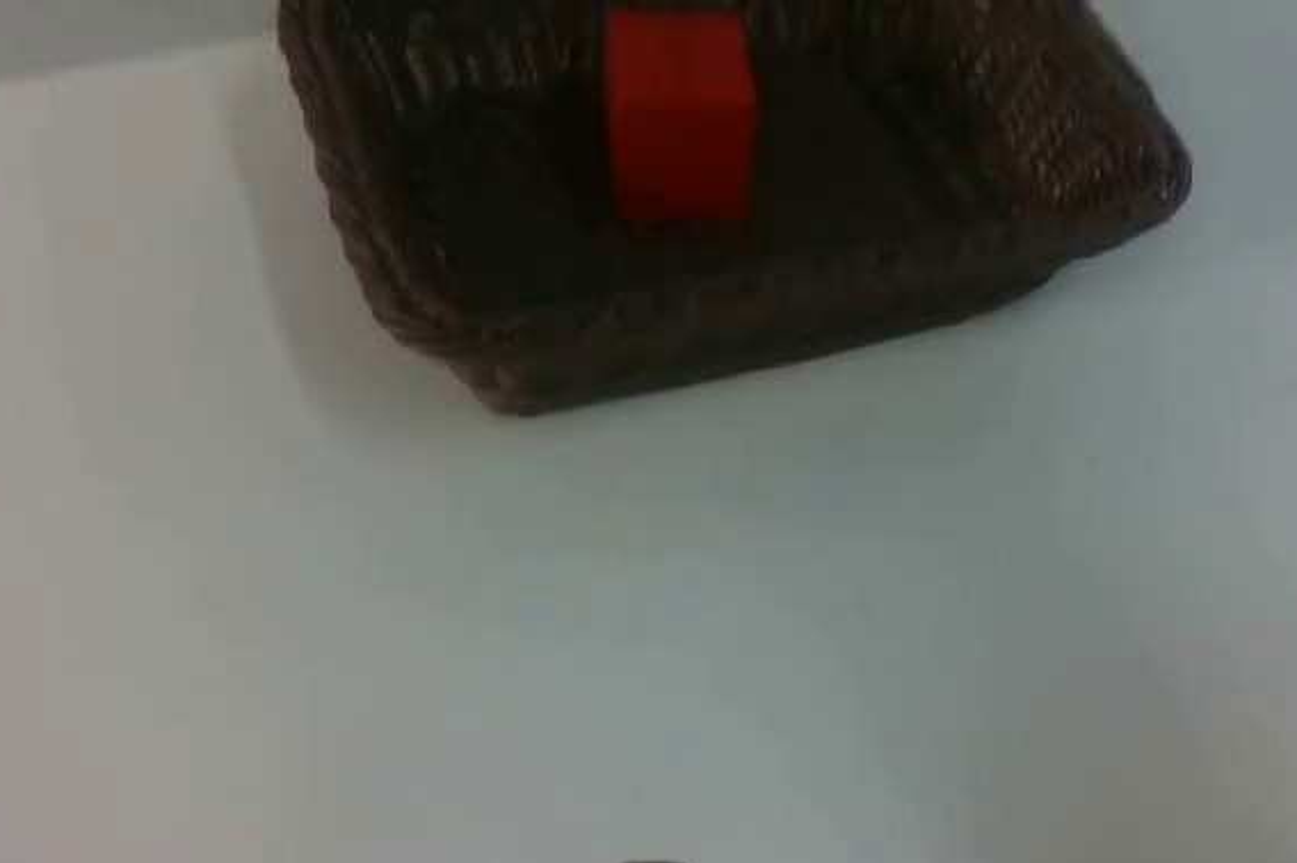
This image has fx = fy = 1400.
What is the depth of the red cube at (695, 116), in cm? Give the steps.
Actual size ≈ 5.2 cm
Endpoints: (606, 116), (754, 116)
Size in the image = 754 − 606 = 148 px
Distance from the camera = focal length × actual size ÷ size in the image = 1400 × 5.2 ÷ 148 = 49.2 cm
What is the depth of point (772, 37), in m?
0.58
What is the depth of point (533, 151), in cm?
54.6
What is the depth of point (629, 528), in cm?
48.0
